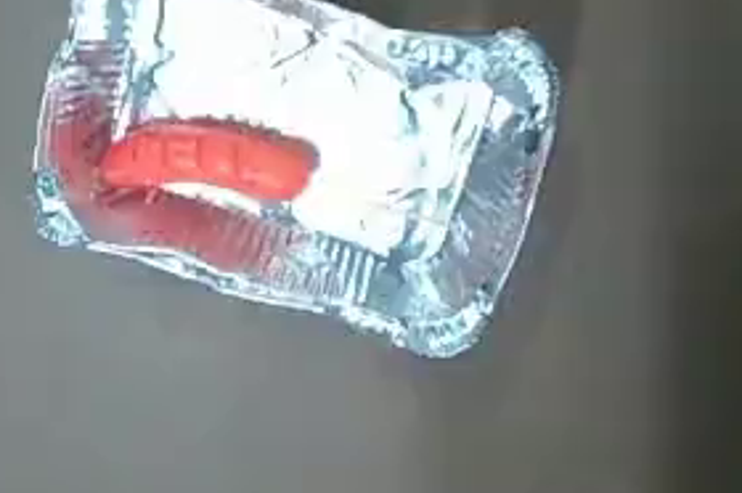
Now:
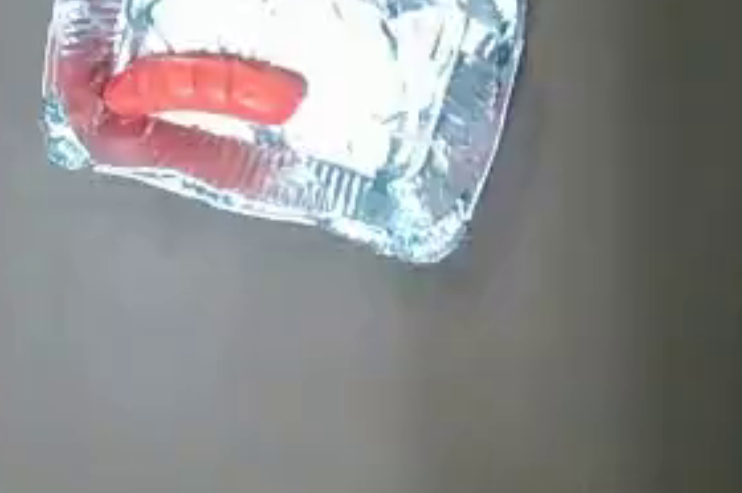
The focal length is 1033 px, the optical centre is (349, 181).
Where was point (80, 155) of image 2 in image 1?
[74, 230]
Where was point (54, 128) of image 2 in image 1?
[46, 202]
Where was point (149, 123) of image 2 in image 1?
[149, 194]
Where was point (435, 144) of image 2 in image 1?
[455, 226]
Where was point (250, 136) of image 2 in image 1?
[257, 210]
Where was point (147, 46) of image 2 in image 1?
[148, 111]
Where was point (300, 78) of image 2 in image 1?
[312, 149]
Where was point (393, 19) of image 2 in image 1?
[413, 91]
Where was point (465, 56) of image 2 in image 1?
[489, 134]
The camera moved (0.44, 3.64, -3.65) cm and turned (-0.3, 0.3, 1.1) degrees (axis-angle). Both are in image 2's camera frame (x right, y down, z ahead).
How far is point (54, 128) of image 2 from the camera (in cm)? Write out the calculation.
In image 1: (46, 202)
Lens distortion: small
With the camera's turn undone = (46, 202) rotated by (0.3, -0.3, -1.1) degrees = (41, 202)
Shift in y = 202 - 128 = 74 px
Pixels from centre = 202 - 181 = 21 px
Depth = (focal length × move down - pixels from centre × move ahead) / shift = (1033 × 3.64 - 21 × (-3.65)) / 74 = (3760.12 - (-76.65)) / 74 = 3836.77 / 74 = 51.8 cm
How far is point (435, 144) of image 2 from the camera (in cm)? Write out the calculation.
In image 1: (455, 226)
Lens distortion: small
With the camera's turn undone = (455, 226) rotated by (0.3, -0.3, -1.1) degrees = (450, 219)
Shift in y = 219 - 144 = 75 px
Pixels from centre = 219 - 181 = 38 px
Depth = (focal length × move down - pixels from centre × move ahead) / shift = (1033 × 3.64 - 38 × (-3.65)) / 75 = (3760.12 - (-138.7)) / 75 = 3898.82 / 75 = 52.0 cm
